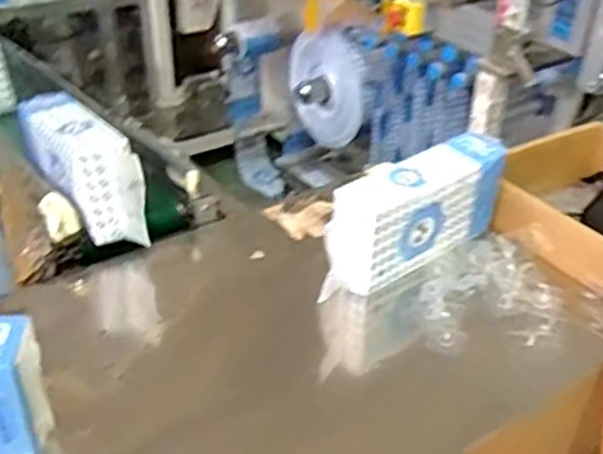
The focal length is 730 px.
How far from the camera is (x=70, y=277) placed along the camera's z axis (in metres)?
1.199

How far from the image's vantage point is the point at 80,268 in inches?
47.31

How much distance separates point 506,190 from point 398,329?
318 millimetres

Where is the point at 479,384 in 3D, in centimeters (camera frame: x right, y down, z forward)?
(26.1, 23.1, 104.5)

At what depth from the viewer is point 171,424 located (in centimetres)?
101.0

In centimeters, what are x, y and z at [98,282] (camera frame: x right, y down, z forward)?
(-34.7, 9.6, 124.8)

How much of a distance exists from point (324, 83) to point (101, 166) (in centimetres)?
135.4

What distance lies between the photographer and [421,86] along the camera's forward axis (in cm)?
199.8

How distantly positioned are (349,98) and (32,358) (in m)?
1.645

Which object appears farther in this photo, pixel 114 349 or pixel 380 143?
pixel 380 143

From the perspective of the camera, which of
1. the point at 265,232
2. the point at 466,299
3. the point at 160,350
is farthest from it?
the point at 265,232

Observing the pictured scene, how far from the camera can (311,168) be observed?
272.0cm

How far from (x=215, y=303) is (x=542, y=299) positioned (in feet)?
1.680

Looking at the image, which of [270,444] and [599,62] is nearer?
[270,444]

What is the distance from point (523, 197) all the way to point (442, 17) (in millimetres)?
710

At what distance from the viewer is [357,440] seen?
1.076m

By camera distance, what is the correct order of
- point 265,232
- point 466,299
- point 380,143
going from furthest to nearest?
point 380,143, point 265,232, point 466,299

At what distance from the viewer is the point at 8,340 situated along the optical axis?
0.811 meters

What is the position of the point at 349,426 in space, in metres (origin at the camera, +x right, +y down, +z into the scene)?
(0.073, 0.305, 1.089)

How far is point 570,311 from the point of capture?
3.638ft

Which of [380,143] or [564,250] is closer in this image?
[564,250]

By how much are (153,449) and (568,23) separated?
119.5 centimetres

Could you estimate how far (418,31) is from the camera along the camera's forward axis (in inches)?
72.59
